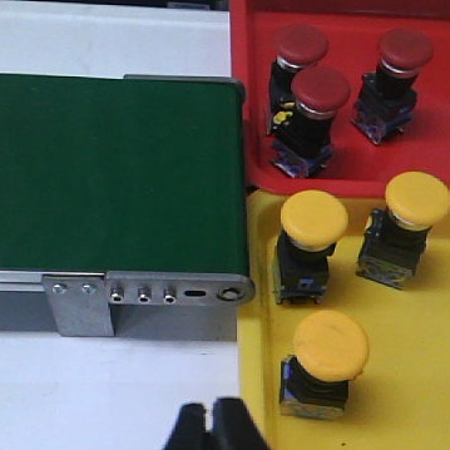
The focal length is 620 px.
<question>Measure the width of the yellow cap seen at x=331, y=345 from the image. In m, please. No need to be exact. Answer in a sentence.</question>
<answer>The yellow cap seen at x=331, y=345 measures 0.04 meters across.</answer>
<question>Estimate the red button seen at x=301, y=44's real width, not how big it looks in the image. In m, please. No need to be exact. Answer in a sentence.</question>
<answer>Measured across, the red button seen at x=301, y=44 comes to 0.03 meters.</answer>
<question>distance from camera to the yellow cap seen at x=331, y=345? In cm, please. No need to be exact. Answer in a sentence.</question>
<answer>The yellow cap seen at x=331, y=345 sits 30 centimeters from the camera.</answer>
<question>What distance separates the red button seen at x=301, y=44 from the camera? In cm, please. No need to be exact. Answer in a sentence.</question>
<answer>The red button seen at x=301, y=44 lies at roughly 42 centimeters from the camera.</answer>
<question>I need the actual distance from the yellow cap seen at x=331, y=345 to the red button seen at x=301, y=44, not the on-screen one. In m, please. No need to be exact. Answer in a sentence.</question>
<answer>A string stretched from the yellow cap seen at x=331, y=345 to the red button seen at x=301, y=44 would measure 0.22 meters.</answer>
